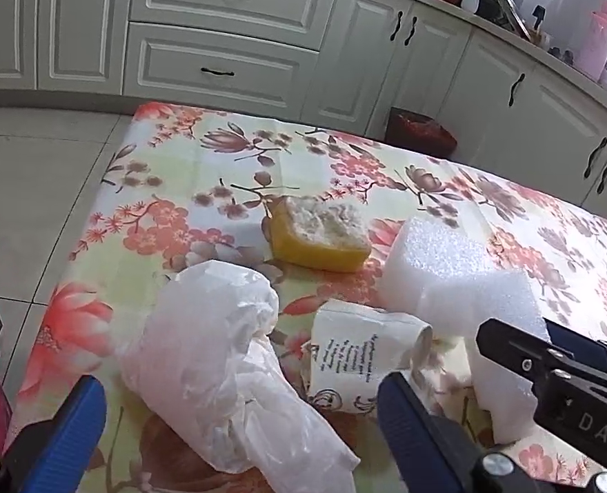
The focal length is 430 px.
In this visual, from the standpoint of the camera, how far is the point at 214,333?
0.530 feet

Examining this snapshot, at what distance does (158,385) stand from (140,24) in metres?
1.56

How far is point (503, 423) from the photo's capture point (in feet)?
0.70

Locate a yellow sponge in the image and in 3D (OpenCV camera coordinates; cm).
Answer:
[321, 231], at (1.2, -1.0, 28.3)

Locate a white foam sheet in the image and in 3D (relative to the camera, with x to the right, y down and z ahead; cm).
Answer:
(452, 287), at (8.3, 2.2, 22.6)

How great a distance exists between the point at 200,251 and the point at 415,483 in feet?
0.72

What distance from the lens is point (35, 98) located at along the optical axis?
4.725 feet

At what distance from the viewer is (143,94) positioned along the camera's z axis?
5.007 feet

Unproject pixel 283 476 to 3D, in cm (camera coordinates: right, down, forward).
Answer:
(-0.5, 8.5, 14.1)

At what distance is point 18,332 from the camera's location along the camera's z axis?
77.8 centimetres

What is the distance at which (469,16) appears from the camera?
1.43 m

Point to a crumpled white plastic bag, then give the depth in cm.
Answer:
(237, 369), 15.7 cm

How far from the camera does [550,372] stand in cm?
12.8

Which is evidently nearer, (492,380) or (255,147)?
(492,380)

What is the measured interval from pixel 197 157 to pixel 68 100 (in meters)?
1.50

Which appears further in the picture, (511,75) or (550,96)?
(511,75)

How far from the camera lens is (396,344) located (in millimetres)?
193

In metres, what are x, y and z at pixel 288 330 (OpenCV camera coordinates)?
(-0.008, 0.050, 0.248)

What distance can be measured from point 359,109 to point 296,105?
261mm

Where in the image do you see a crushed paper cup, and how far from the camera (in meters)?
[359, 362], 0.195 meters

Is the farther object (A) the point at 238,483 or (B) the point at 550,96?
(B) the point at 550,96
